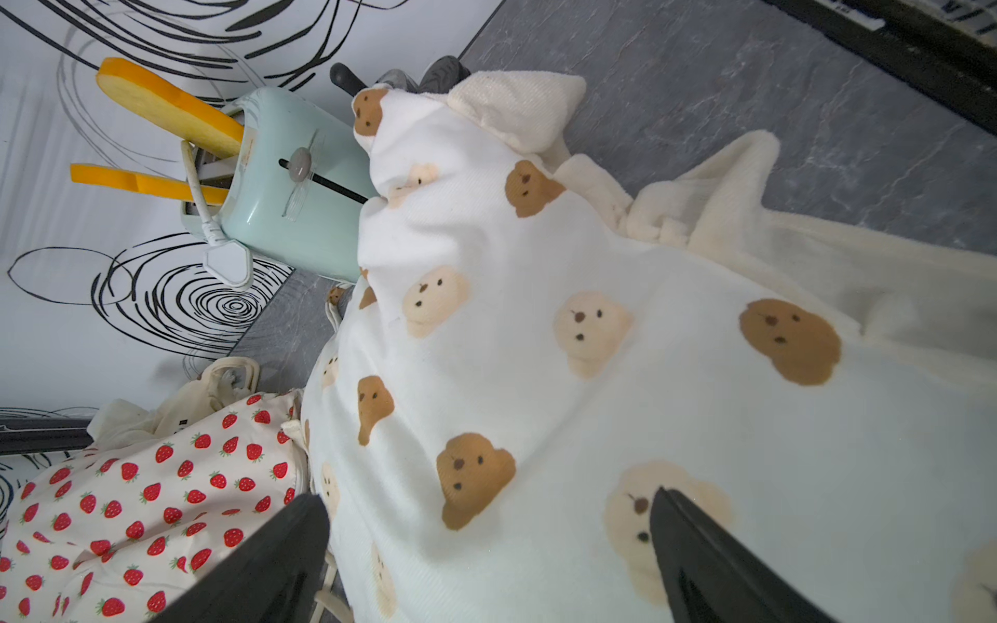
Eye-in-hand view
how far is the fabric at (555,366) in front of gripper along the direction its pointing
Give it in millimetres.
67 mm forward.
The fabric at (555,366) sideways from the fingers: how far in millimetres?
For the fabric at (555,366): 29 mm right.
